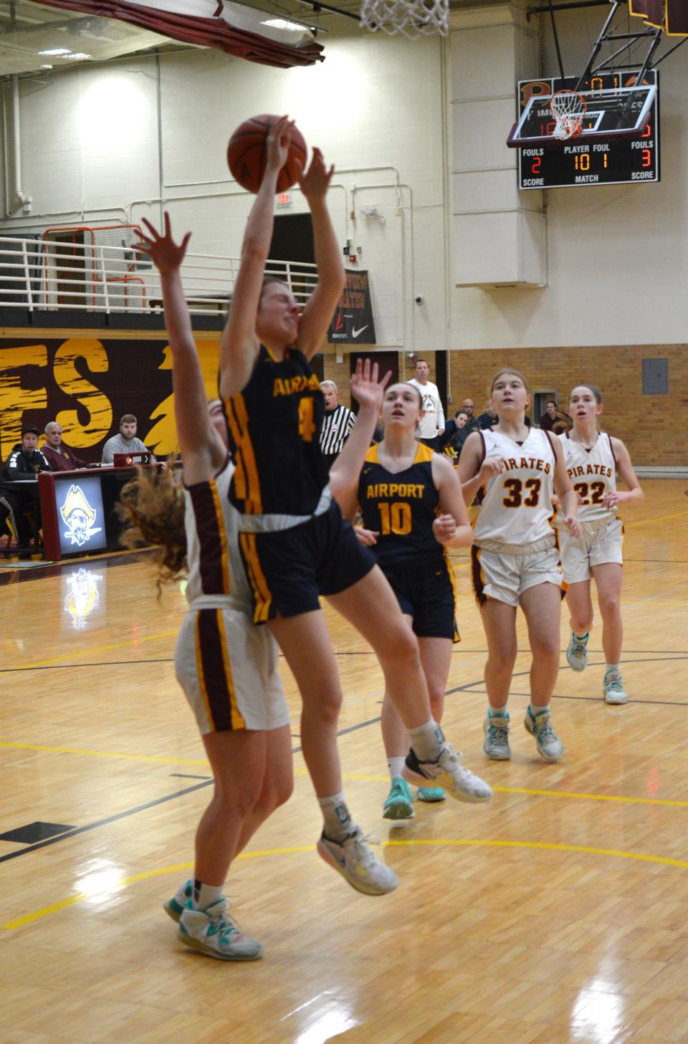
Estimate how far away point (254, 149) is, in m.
3.57
